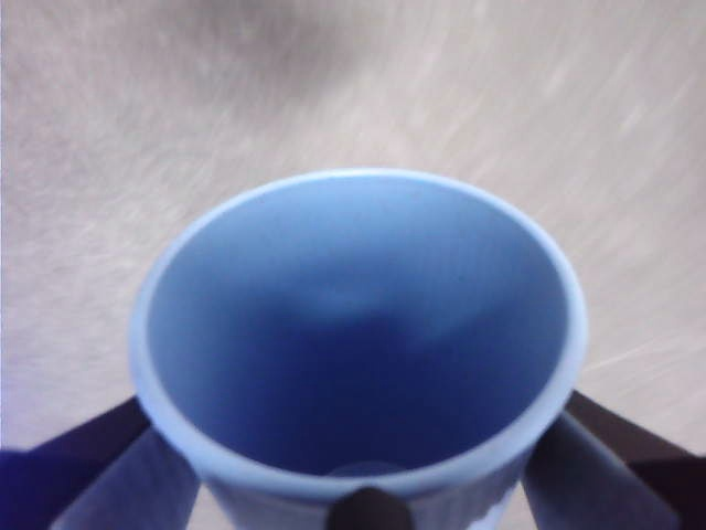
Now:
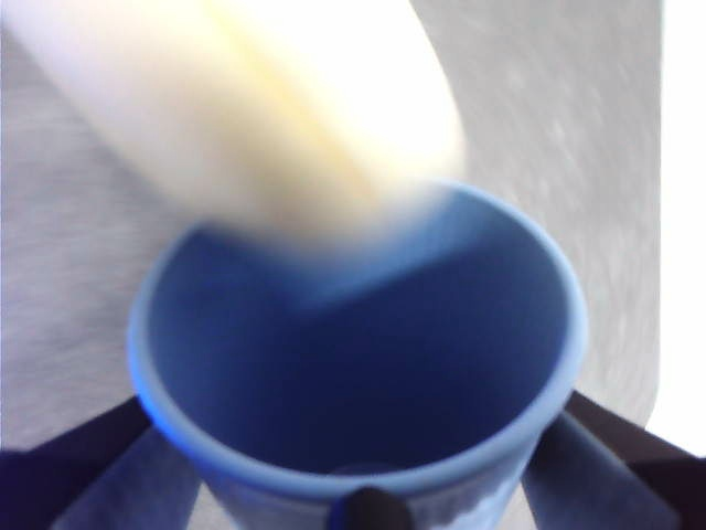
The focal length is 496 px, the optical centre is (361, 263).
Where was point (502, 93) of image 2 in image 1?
[542, 103]
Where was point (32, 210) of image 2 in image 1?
[65, 343]
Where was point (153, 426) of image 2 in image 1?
on the gripper
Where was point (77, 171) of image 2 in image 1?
[100, 299]
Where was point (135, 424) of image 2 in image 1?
on the gripper
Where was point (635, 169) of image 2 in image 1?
out of view
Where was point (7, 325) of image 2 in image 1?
hidden
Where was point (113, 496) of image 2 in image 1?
on the gripper
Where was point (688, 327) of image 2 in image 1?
out of view
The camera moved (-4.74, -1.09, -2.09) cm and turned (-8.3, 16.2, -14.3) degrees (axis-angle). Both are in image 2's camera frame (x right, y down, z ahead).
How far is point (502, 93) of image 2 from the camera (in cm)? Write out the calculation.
Same point in image 1: (542, 103)
Lens distortion: small
Corrected for the turn = (542, 103) rotated by (8.3, -16.2, 14.3) degrees = (442, 67)
Parallax in x = 442 - 502 = -60 px
Pixels from centre = 442 - 361 = 81 px
Depth = (focal length * move right - pixels from centre * move ahead) / parallax = (496 * (-4.74) - 81 * (-2.09)) / (-60) = (-2351.04 - (-169.29)) / (-60) = -2181.75 / (-60) = 36.4 cm
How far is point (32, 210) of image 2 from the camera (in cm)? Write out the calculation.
Same point in image 1: (65, 343)
Lens distortion: small
Corrected for the turn = (65, 343) rotated by (8.3, -16.2, 14.3) degrees = (-174, 167)
Parallax in x = -174 - 32 = -206 px
Pixels from centre = -174 - 361 = -535 px
Depth = (focal length * move right - pixels from centre * move ahead) / parallax = (496 * (-4.74) - (-535) * (-2.09)) / (-206) = (-2351.04 - 1118.15) / (-206) = -3469.19 / (-206) = 16.8 cm
